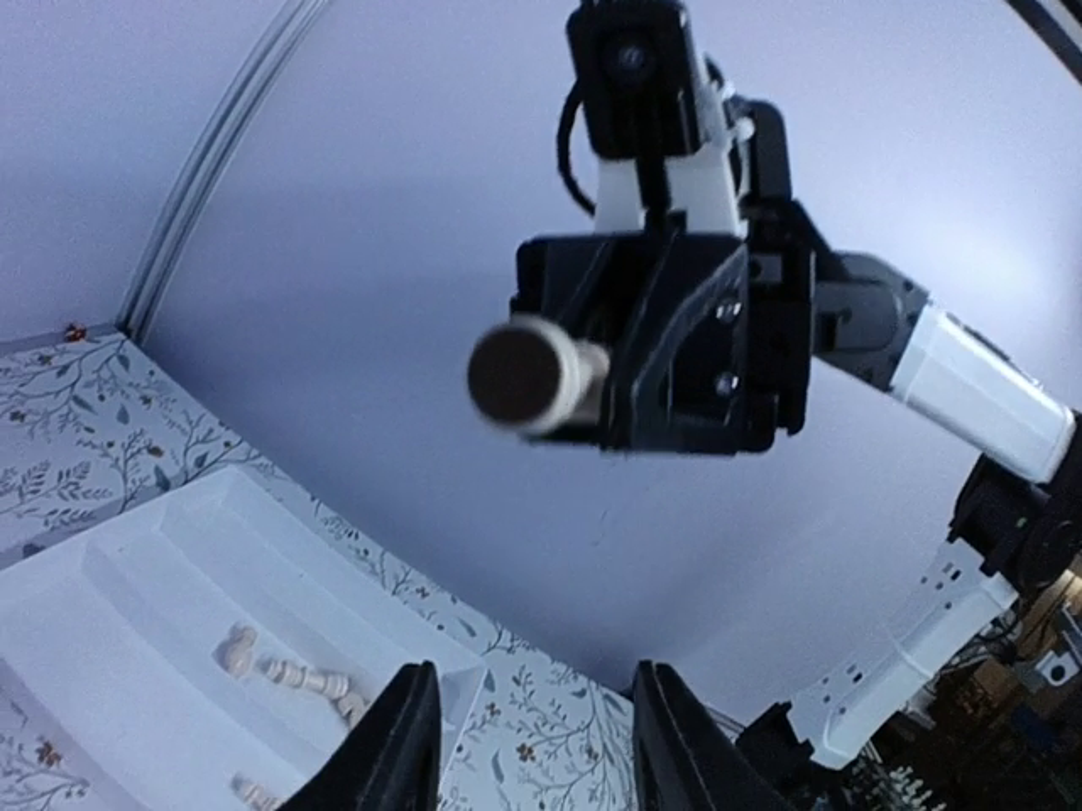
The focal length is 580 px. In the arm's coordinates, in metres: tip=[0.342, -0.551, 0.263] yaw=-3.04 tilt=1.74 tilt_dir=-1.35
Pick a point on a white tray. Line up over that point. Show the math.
White tray: at (119, 617)
Spot straight below the gripper: below the image
Error right in the image: about -0.139 m
Error up in the image: about 0.153 m
Image right, in the arm's axes = (cos(yaw), sin(yaw)) = (cos(-3.04), sin(-3.04)) = (-0.995, -0.101)
Image up, in the arm's axes = (-sin(yaw), cos(yaw)) = (0.101, -0.995)
Move = error right * image right + error up * image up = -0.139 * (-0.995, -0.101) + 0.153 * (0.101, -0.995) = (0.154, -0.138) m
Goal = tip + move = (0.342, -0.551) + (0.154, -0.138) = (0.496, -0.689) m
Length of the move = sqrt(0.154^2 + (-0.138)^2) = 0.207 m
Already lined up (within 0.02 m)? 0.207 >= 0.02, so no
